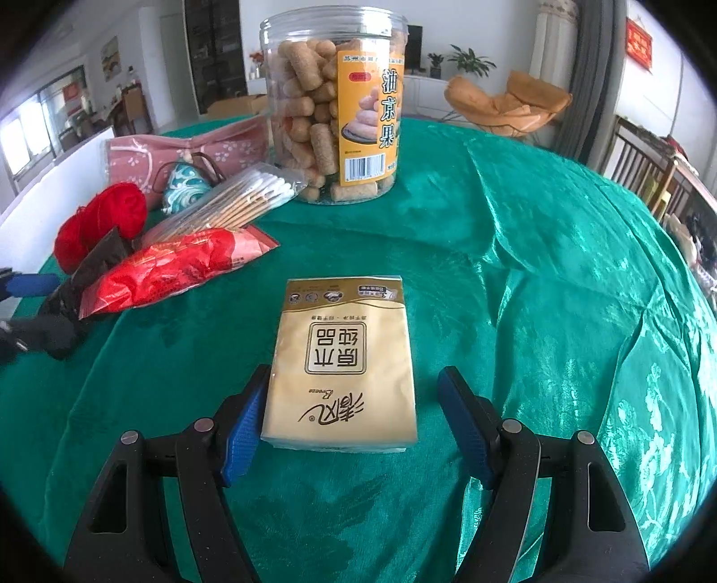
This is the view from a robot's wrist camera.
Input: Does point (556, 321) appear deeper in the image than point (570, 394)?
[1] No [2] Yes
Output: [2]
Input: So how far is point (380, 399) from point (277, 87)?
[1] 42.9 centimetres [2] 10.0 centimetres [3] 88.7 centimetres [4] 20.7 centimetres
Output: [4]
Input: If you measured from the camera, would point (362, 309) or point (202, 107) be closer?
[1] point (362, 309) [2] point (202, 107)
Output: [1]
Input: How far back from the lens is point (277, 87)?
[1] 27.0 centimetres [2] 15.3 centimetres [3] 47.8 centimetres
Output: [2]
